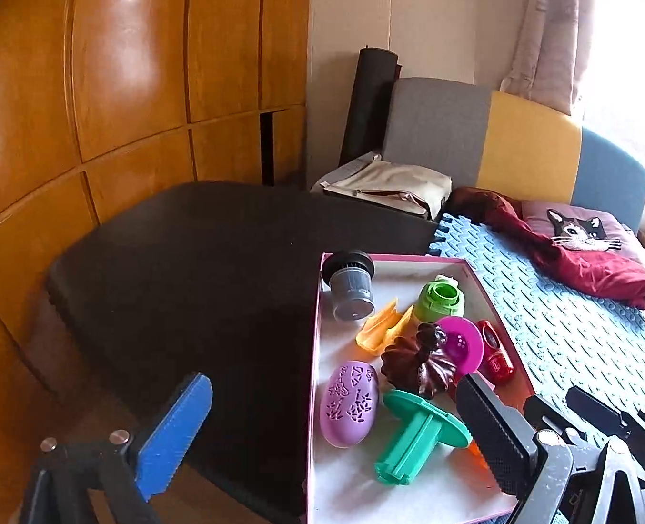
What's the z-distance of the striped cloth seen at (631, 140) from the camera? Striped cloth not visible.
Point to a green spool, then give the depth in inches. (411, 436), 6.3 in
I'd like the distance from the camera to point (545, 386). 8.5 in.
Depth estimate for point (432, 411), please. 6.7 in.
